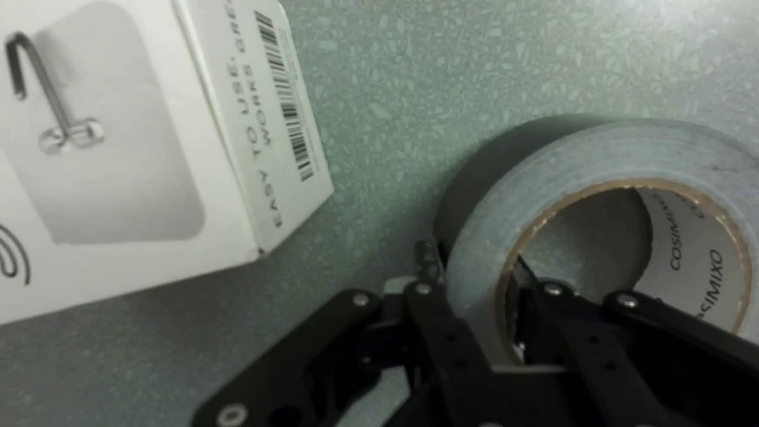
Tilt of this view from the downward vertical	16 degrees
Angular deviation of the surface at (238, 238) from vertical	86 degrees
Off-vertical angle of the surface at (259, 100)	0 degrees
